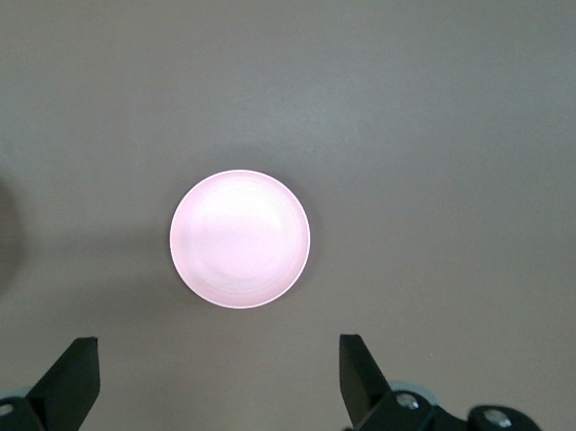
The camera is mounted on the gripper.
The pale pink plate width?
approximately 20.0 centimeters

